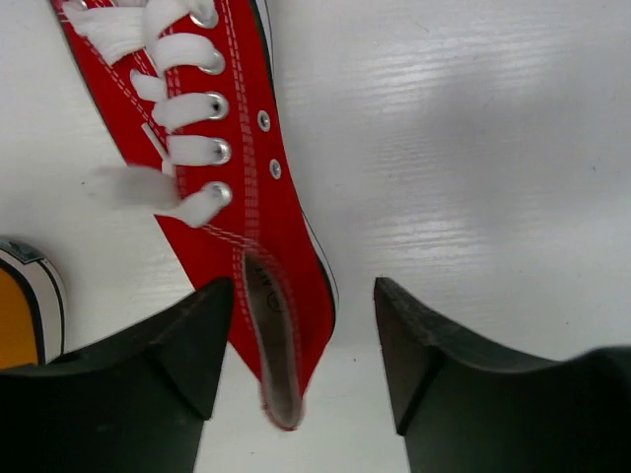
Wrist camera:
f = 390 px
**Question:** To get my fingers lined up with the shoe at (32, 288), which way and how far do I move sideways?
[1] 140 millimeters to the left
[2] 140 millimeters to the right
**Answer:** [1] 140 millimeters to the left

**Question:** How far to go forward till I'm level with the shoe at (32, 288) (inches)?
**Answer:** 0.9 inches

